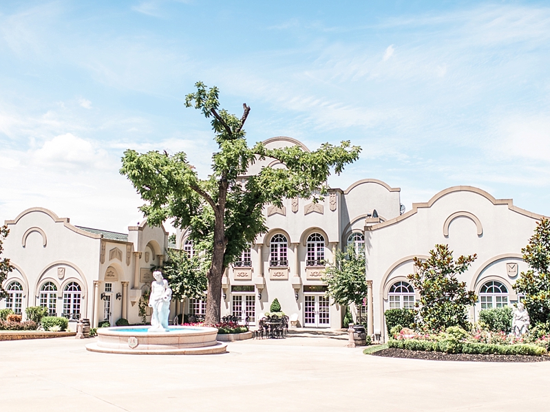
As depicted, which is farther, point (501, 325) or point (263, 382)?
point (501, 325)

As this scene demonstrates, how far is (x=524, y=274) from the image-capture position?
19.0m

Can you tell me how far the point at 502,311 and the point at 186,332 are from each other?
12532mm

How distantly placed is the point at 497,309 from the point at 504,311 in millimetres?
262

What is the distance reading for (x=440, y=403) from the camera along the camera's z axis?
8.93m

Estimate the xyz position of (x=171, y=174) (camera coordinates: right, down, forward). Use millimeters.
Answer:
(-3997, -1226, 21577)

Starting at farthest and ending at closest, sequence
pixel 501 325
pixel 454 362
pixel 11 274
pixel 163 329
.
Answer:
1. pixel 11 274
2. pixel 501 325
3. pixel 163 329
4. pixel 454 362

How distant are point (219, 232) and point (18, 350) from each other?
925 cm

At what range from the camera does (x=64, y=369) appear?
486 inches

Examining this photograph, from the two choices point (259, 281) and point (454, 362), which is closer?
point (454, 362)

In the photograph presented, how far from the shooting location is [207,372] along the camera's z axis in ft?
40.3

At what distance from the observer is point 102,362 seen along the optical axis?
45.3ft

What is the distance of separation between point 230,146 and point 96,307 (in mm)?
10875

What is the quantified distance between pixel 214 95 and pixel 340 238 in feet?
39.0

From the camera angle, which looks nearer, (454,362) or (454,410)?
(454,410)

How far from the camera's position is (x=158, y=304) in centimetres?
1831

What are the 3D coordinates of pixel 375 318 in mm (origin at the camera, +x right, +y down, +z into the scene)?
(4271, 4800, 23856)

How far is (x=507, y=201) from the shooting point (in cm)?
2285

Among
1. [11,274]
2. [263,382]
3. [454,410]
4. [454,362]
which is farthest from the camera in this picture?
[11,274]

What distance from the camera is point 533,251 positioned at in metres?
19.2

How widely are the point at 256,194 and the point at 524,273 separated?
36.8 ft

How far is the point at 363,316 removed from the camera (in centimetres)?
3037

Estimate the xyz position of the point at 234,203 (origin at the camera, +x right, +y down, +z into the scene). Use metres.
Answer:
(-1.83, -0.09, 25.14)
